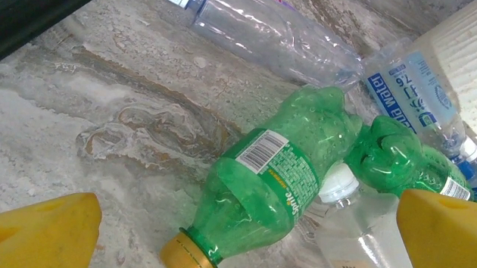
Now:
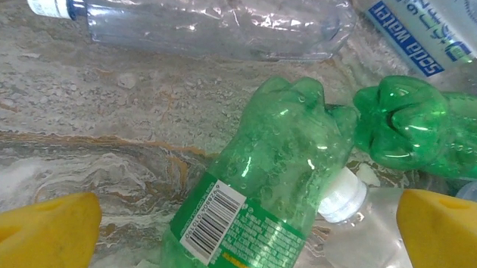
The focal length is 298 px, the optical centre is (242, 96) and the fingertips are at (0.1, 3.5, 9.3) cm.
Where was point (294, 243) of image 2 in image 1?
[313, 185]
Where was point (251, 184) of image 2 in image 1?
[292, 136]
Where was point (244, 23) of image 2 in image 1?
[296, 45]
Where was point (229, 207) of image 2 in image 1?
[276, 144]
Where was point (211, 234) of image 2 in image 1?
[261, 157]
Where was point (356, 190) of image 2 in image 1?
[351, 181]
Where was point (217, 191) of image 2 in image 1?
[267, 135]
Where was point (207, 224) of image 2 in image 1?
[259, 151]
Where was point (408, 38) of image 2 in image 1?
[393, 104]
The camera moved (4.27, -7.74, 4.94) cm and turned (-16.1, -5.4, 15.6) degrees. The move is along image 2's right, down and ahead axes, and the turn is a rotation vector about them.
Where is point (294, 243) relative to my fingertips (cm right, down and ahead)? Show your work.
Match in image 1: (313, 185)
Lens distortion: small
Corrected for the turn = (313, 185) rotated by (16.1, 5.4, -15.6) degrees = (351, 75)
Parallax in y = 75 - 243 = -168 px
Pixels from centre = 75 - 96 = -21 px
Depth = (focal length · move down - pixels from centre · move ahead) / parallax = (298 · (-7.74) - (-21) · 4.94) / (-168) = (-2306.52 - (-103.74)) / (-168) = -2202.78 / (-168) = 13.1 cm
Right of the camera = (x - centre x) · depth / focal length = (294 - 242) · 13.1 / 298 = 2.3 cm
Down from the camera = (y - centre y) · depth / focal length = (243 - 96) · 13.1 / 298 = 6.5 cm
From the fingertips = (right, down, depth) - fingertips = (2.3, 6.5, 13.1) - (0.1, 3.5, 9.3) = (2.2, 3.0, 3.8) cm
Between the fingers? no
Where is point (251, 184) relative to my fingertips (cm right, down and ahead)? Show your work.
Match in image 1: (292, 136)
Lens distortion: small
Corrected for the turn = (292, 136) rotated by (16.1, 5.4, -15.6) degrees = (319, 33)
Parallax in y = 33 - 184 = -151 px
Pixels from centre = 33 - 96 = -63 px
Depth = (focal length · move down - pixels from centre · move ahead) / parallax = (298 · (-7.74) - (-63) · 4.94) / (-151) = (-2306.52 - (-311.22)) / (-151) = -1995.3 / (-151) = 13.2 cm
Right of the camera = (x - centre x) · depth / focal length = (251 - 242) · 13.2 / 298 = 0.4 cm
Down from the camera = (y - centre y) · depth / focal length = (184 - 96) · 13.2 / 298 = 3.9 cm
From the fingertips = (right, down, depth) - fingertips = (0.4, 3.9, 13.2) - (0.1, 3.5, 9.3) = (0.3, 0.4, 3.9) cm
Between the fingers? no
